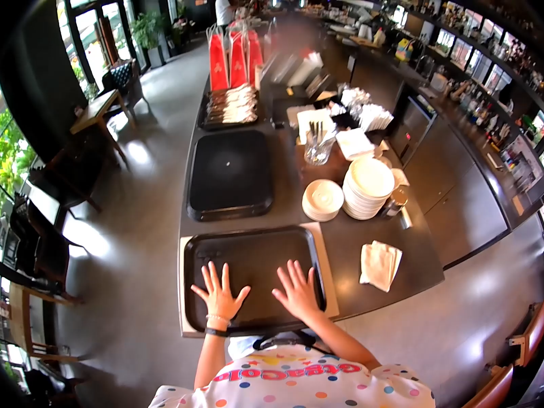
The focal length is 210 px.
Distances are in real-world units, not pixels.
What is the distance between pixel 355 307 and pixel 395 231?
30.9 centimetres

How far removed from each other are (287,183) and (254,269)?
310mm

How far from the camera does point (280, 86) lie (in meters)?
0.869

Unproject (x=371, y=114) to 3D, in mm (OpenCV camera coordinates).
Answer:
(347, -323, 631)

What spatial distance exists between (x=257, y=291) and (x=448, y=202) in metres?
1.567

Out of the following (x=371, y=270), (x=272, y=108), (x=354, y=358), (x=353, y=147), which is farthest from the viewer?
(x=272, y=108)

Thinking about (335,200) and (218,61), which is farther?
(218,61)

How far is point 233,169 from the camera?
0.718 metres

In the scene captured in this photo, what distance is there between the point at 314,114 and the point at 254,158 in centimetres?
28.1

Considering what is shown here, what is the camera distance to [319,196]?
2.084 feet

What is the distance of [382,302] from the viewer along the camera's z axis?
1.668ft

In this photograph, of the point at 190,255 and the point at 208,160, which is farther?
the point at 208,160

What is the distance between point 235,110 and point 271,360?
3.259 ft

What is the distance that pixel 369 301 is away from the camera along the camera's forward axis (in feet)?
1.675

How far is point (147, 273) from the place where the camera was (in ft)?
4.643

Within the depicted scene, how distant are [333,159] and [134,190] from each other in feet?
6.630

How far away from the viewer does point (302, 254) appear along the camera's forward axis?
590mm

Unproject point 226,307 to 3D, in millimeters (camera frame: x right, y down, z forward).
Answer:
(-117, 256, 466)

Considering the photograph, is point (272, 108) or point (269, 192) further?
point (272, 108)

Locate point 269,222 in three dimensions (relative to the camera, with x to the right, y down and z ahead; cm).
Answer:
(-0.7, 5.7, 65.2)

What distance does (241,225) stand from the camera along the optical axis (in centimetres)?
64.1

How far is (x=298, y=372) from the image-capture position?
232 millimetres

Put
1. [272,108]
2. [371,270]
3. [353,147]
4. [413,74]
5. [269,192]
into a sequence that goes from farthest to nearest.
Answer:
[413,74] → [272,108] → [269,192] → [353,147] → [371,270]
